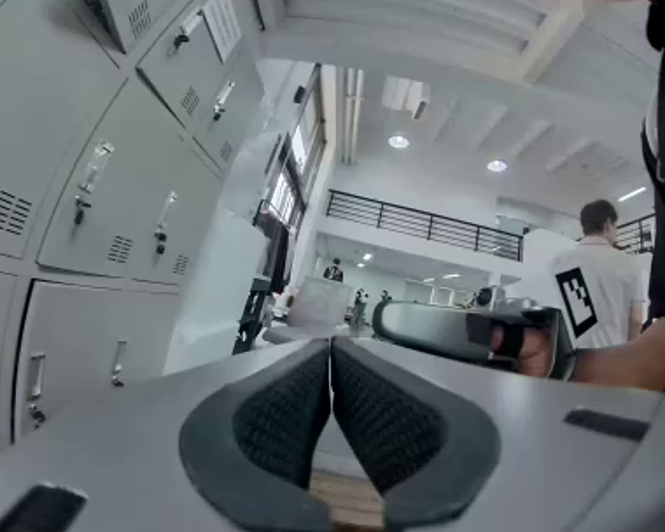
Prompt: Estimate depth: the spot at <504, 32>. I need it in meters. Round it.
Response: 1.15m.

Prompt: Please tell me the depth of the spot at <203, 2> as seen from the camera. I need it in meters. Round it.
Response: 0.45m.

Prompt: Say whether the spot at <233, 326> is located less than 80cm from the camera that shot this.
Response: No.

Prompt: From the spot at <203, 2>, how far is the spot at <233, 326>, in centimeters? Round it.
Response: 144cm.

